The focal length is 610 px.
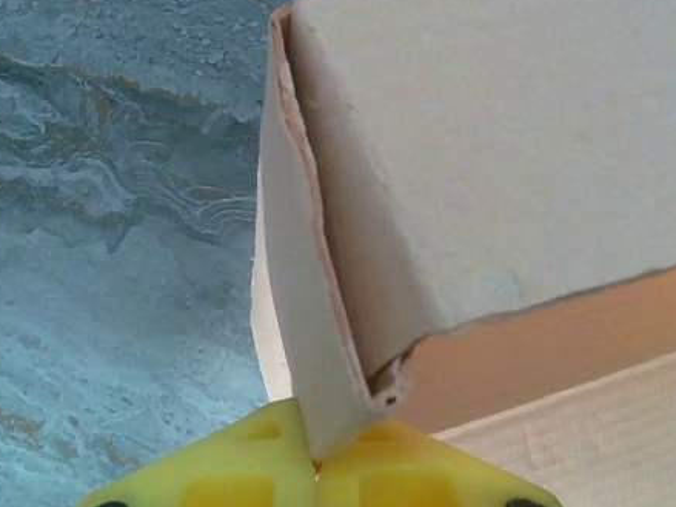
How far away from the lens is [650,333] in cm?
16.0

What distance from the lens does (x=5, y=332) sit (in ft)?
0.704

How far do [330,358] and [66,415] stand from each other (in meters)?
0.189

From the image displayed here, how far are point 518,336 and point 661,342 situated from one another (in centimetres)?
4.0

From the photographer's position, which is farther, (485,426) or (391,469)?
(485,426)

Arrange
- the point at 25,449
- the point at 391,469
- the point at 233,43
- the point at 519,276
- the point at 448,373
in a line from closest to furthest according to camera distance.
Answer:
the point at 519,276, the point at 391,469, the point at 448,373, the point at 25,449, the point at 233,43

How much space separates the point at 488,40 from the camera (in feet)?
0.204

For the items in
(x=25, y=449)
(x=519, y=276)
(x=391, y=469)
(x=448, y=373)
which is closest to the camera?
(x=519, y=276)

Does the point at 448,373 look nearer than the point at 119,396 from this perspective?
Yes

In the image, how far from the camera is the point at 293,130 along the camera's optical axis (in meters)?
0.061

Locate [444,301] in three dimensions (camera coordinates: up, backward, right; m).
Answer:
(-0.004, -0.050, 0.009)

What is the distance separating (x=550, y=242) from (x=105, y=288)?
200 millimetres

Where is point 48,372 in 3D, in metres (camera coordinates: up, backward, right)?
(-0.043, -0.217, -0.105)

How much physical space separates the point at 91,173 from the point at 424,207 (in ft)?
0.659

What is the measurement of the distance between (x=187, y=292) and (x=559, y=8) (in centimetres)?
18.7

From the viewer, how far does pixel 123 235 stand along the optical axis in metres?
0.225

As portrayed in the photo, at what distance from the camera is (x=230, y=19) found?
239 mm

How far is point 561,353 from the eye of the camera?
0.503ft

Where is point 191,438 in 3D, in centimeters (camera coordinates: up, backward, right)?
(-6.8, -22.5, -5.4)

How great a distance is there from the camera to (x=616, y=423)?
0.518 ft

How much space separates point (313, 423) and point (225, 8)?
8.22 inches

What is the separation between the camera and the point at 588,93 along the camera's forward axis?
61 millimetres

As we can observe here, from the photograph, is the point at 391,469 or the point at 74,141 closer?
the point at 391,469
